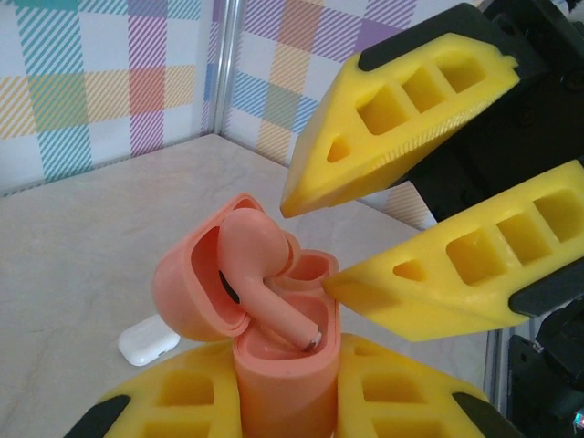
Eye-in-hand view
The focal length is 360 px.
What's the distance from my viewpoint to the pink earbud near (x=261, y=274)?
[a] 5.0 cm
[b] 7.2 cm
b
does the camera sit more than 10 cm from the salmon-pink charging case near (x=283, y=392)
[a] No
[b] Yes
a
Let me know the depth of pixel (x=36, y=242).
[a] 25.4 cm
[b] 47.6 cm
b
From where this photo was taken, how far away is pixel (x=548, y=220)?
[a] 2.0 cm
[b] 5.1 cm
[c] 3.2 cm
[d] 8.1 cm
d
Tell me the distance from the camera to pixel (x=46, y=142).
[a] 57.8 cm
[b] 92.7 cm
a
